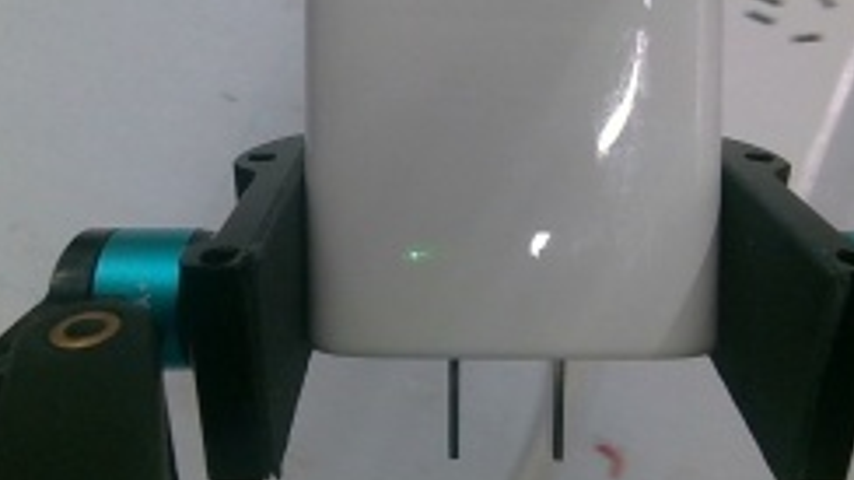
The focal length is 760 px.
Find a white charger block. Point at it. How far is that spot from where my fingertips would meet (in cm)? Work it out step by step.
Where the fingertips would meet: at (499, 236), depth ~ 11.4 cm
White charger block: at (512, 57), depth ~ 8.9 cm
Forward = object depth - fingertip depth = 8.9 - 11.4 = -2.5 cm
Right of the fingertips ~ 0.0 cm
Down from the fingertips ~ -2.2 cm
Total distance = sqrt(forward**2 + right**2 + down**2) = sqrt((-2.5)**2 + 0.0**2 + (-2.2)**2) = 3.3 cm
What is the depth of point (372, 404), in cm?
24.1
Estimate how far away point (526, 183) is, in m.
0.09
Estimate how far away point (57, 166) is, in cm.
26.3
